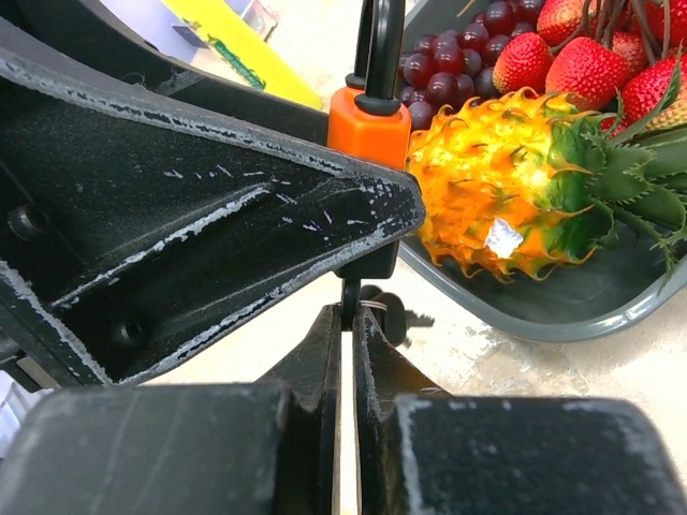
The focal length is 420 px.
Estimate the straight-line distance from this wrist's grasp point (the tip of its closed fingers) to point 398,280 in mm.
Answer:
175

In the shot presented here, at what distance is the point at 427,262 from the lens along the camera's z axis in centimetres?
24.3

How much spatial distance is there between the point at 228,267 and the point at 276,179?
24 millimetres

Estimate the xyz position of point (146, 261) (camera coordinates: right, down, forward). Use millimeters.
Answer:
(-44, -1, 89)

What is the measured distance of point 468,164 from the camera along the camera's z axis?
0.20 metres

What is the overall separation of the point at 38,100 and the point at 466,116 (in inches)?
7.50

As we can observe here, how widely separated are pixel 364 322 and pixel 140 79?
97 mm

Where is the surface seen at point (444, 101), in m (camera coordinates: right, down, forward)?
(0.060, -0.106, 0.274)

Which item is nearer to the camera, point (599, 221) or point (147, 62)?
point (147, 62)

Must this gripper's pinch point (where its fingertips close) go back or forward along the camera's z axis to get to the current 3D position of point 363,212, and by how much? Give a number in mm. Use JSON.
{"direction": "back", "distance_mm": 54}

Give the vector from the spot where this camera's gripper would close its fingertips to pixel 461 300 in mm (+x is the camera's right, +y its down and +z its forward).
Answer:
(59, 1, 73)

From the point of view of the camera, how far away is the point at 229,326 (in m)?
0.10

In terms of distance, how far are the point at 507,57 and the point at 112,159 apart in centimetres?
25.1

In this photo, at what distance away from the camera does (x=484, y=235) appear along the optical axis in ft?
0.69

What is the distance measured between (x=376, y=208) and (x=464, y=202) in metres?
0.12

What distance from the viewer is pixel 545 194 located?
18.7cm

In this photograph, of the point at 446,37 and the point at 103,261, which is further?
the point at 446,37

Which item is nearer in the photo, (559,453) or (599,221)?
(559,453)

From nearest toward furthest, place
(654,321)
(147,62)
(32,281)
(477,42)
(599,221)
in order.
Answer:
(32,281), (147,62), (599,221), (654,321), (477,42)

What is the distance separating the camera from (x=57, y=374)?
0.09 meters

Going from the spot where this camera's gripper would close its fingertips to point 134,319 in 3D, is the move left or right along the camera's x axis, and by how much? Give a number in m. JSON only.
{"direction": "left", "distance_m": 0.050}

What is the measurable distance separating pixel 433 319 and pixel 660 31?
20.0 cm

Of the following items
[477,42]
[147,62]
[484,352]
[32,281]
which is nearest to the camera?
[32,281]

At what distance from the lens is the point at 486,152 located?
19.7 centimetres

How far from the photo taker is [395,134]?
0.10m

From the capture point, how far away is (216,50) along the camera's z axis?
357 mm

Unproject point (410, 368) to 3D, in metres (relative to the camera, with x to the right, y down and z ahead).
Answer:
(0.012, 0.022, 0.088)
